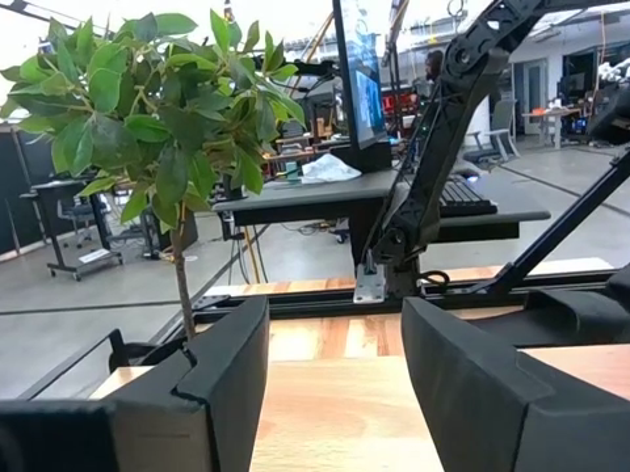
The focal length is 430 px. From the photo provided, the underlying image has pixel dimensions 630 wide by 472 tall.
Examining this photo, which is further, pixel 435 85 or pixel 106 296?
pixel 106 296

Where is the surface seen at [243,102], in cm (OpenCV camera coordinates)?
(-5.7, -10.5, 33.5)

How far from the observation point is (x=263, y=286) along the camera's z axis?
85.0 centimetres

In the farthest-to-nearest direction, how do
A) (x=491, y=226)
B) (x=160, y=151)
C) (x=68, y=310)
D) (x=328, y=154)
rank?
1. (x=68, y=310)
2. (x=328, y=154)
3. (x=491, y=226)
4. (x=160, y=151)

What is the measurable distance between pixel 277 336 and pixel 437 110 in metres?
0.402

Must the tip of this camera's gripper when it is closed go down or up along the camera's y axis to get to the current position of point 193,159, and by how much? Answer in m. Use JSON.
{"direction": "up", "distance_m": 0.080}

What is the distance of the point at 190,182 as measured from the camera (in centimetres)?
32.6

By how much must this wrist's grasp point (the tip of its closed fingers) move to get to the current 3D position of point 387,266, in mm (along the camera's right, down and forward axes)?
(109, 29, 573)

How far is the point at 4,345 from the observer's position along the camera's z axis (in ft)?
8.620

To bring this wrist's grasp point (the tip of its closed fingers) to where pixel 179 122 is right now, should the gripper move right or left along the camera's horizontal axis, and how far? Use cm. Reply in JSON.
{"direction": "left", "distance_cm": 10.7}

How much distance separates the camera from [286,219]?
1034mm

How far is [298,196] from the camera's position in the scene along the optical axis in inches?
40.20

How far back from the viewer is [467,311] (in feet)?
2.145

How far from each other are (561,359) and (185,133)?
43.0cm

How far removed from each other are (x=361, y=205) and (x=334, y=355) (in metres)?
0.465

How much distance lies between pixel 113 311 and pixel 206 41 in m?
3.041

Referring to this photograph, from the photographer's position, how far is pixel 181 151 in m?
0.319

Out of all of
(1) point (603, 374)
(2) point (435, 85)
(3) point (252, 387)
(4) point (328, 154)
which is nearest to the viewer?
(3) point (252, 387)

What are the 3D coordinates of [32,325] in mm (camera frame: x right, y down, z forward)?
(-1990, 632, 2881)

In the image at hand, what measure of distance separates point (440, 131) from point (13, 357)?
2878 millimetres

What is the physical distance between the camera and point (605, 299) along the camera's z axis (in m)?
0.519

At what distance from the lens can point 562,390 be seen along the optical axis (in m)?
0.062

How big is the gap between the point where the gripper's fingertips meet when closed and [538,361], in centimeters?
4.9

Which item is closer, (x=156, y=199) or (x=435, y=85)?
(x=156, y=199)

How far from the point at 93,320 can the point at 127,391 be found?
3226 mm

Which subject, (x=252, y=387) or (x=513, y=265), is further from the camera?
(x=513, y=265)

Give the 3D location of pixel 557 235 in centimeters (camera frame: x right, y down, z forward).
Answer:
(34.9, -0.1, 62.5)
